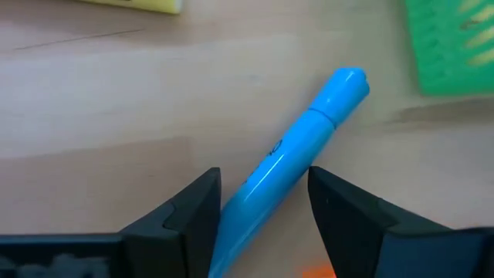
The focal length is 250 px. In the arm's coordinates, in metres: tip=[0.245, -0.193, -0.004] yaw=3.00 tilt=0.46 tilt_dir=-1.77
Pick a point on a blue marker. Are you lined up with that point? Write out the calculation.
Blue marker: at (248, 211)
Going straight down, the gripper lands at: (269, 179)
Error right in the image ~ -0.010 m
Error up in the image ~ -0.012 m
Image right, in the arm's axes = (cos(yaw), sin(yaw)) = (cos(3.00), sin(3.00)) = (-0.990, 0.141)
Image up, in the arm's axes = (-sin(yaw), cos(yaw)) = (-0.141, -0.990)
Move = error right * image right + error up * image up = -0.010 * (-0.990, 0.141) + (-0.012) * (-0.141, -0.990) = (0.012, 0.010) m
New position = tip + move = (0.245, -0.193) + (0.012, 0.010) = (0.257, -0.183) m
Length of the move = sqrt(0.012**2 + 0.010**2) = 0.016 m
Lined up (within 0.02 m)? 0.016 < 0.02, so yes
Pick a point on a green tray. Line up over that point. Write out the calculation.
Green tray: at (450, 23)
Going straight down, the gripper lands at: (269, 179)
Error right in the image ~ 0.076 m
Error up in the image ~ 0.066 m
Image right, in the arm's axes = (cos(yaw), sin(yaw)) = (cos(3.00), sin(3.00)) = (-0.990, 0.141)
Image up, in the arm's axes = (-sin(yaw), cos(yaw)) = (-0.141, -0.990)
Move = error right * image right + error up * image up = 0.076 * (-0.990, 0.141) + 0.066 * (-0.141, -0.990) = (-0.085, -0.055) m
New position = tip + move = (0.245, -0.193) + (-0.085, -0.055) = (0.160, -0.248) m
Length of the move = sqrt((-0.085)**2 + (-0.055)**2) = 0.101 m
Lined up already (within 0.02 m)? 0.101 >= 0.02, so no
